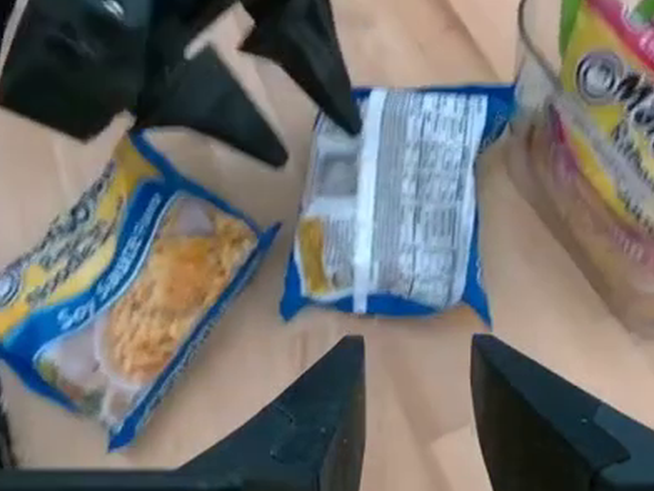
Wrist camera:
- Would you say the surface at (x=291, y=134) or the surface at (x=92, y=219) is farther from the camera?
- My answer is the surface at (x=291, y=134).
- the depth at the surface at (x=598, y=19) in centimetres?
- Approximately 21.0 cm.
- Compute the norm of the vector from the surface at (x=331, y=301) to the surface at (x=598, y=19). Report lengths in centimetres.
- The distance is about 17.7 cm.
- how far is the surface at (x=291, y=134) from the surface at (x=384, y=246) in real life
Report lengths in centimetres.
- I get 11.4 cm.
- Calculate the distance from the surface at (x=259, y=319) to the surface at (x=624, y=333). Report lengths in centimetres.
- Around 19.5 cm, point to point.
- the depth at the surface at (x=331, y=301) in centimetres?
- Somewhere near 28.4 cm.
